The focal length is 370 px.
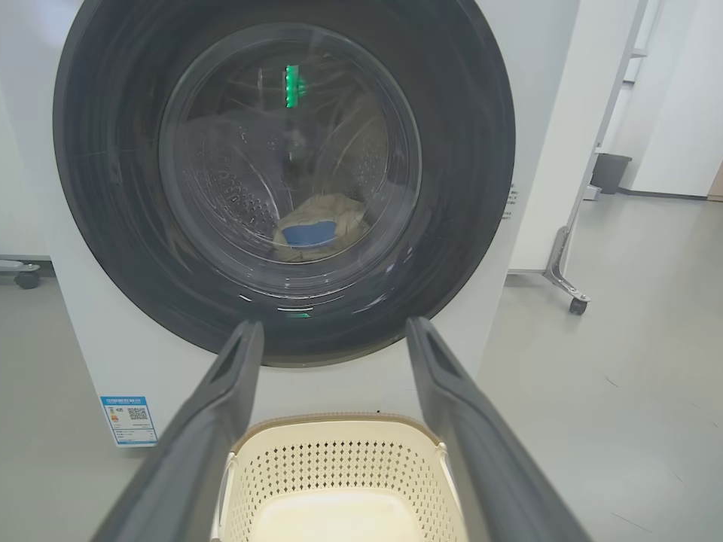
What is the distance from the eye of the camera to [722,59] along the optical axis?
8.643ft

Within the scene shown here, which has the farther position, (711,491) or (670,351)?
(670,351)

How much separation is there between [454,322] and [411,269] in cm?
13.0

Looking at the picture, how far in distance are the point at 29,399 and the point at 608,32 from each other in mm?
1578

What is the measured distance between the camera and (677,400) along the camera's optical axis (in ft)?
2.80

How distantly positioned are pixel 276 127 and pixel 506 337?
85.0 cm

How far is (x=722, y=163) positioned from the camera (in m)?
2.98

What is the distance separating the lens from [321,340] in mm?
455

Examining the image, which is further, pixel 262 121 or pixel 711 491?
pixel 711 491

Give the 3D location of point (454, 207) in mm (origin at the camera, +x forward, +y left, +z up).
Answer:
(427, -104, 71)

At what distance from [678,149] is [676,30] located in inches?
32.09

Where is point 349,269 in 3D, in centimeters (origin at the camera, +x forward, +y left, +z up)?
(48.5, 1.6, 0.1)

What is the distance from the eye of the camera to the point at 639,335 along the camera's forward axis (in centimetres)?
111.1

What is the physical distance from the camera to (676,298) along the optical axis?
1.38 m

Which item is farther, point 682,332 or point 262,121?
point 682,332

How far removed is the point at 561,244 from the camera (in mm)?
1254

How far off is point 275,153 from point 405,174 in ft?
0.53

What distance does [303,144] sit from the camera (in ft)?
1.47

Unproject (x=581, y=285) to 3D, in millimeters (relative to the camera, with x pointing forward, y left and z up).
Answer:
(1401, -802, -56)

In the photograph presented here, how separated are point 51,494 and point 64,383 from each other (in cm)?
26.9

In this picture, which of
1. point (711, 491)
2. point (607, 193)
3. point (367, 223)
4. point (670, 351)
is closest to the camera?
point (367, 223)

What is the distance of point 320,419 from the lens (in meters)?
0.50

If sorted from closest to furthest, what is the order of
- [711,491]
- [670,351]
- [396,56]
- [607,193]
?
[396,56] → [711,491] → [670,351] → [607,193]
